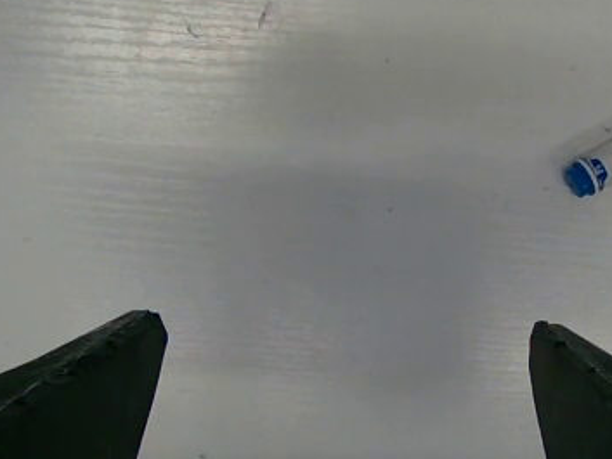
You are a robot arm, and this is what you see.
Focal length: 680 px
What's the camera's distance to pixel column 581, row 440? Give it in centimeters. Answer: Roughly 10.7cm.
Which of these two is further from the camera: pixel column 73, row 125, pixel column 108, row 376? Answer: It would be pixel column 73, row 125.
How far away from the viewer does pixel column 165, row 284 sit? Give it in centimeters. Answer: Roughly 27.4cm.
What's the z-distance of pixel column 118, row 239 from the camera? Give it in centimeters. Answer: Looks like 27.0cm.
